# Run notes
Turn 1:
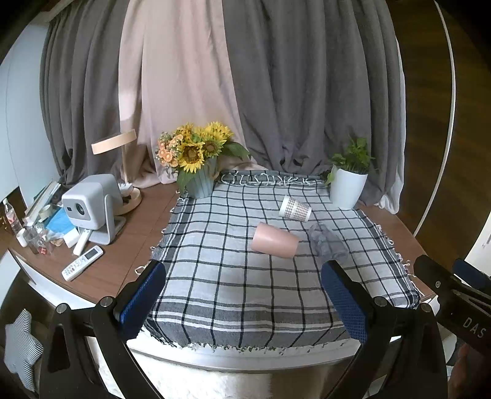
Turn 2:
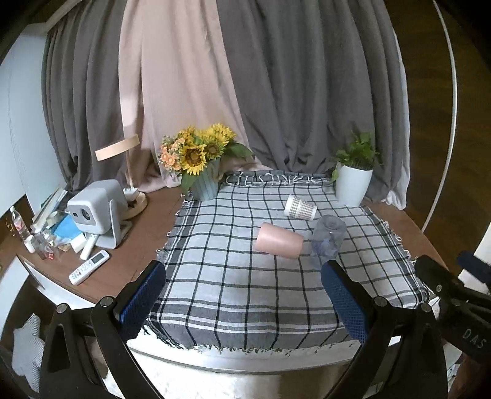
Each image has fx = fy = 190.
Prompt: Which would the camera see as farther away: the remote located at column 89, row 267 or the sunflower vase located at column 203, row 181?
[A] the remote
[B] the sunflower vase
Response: B

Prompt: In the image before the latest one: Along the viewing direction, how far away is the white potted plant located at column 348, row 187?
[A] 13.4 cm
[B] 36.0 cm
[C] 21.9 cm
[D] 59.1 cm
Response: D

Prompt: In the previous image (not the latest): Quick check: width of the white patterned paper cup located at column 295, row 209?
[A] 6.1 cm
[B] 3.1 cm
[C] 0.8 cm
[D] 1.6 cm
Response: A

